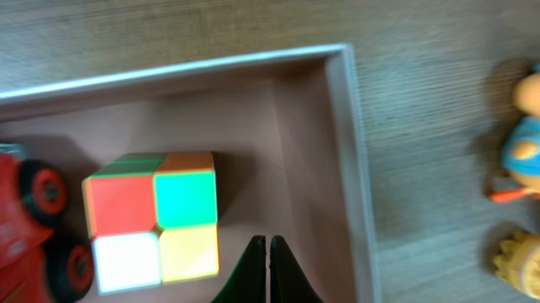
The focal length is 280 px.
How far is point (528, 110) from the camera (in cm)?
20.3
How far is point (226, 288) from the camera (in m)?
0.060
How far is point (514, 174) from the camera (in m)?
0.209
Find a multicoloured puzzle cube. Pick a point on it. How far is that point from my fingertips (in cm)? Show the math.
Where the fingertips would meet: pixel (267, 249), depth ≈ 9.5 cm
Multicoloured puzzle cube: pixel (150, 202), depth ≈ 11.2 cm
Forward = object depth - fingertip depth = 11.2 - 9.5 = 1.7 cm
Right of the fingertips ≈ -4.8 cm
Down from the fingertips ≈ -1.3 cm
Straight-line distance = √(forward² + right² + down²) = √(1.7² + (-4.8)² + (-1.3)²) = 5.3 cm
